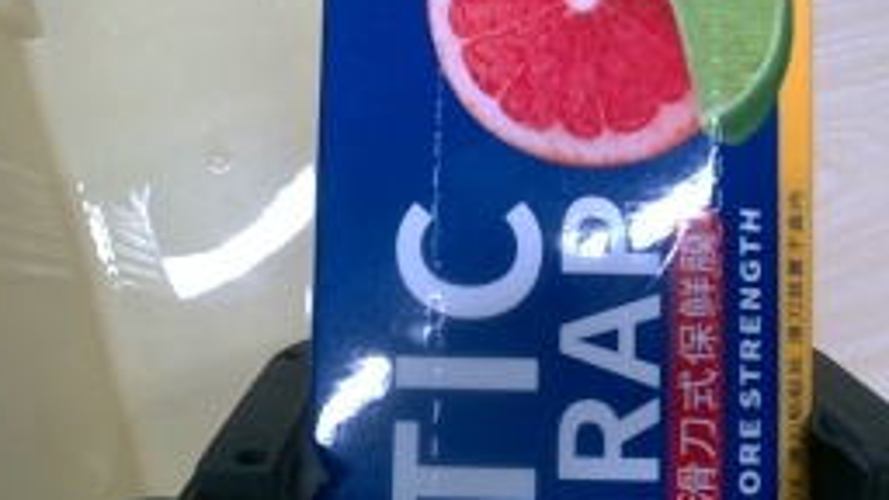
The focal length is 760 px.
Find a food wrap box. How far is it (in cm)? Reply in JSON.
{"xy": [564, 348], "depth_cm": 7.9}
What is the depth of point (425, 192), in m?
0.080
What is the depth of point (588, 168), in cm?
8.0
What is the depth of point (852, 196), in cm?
40.8
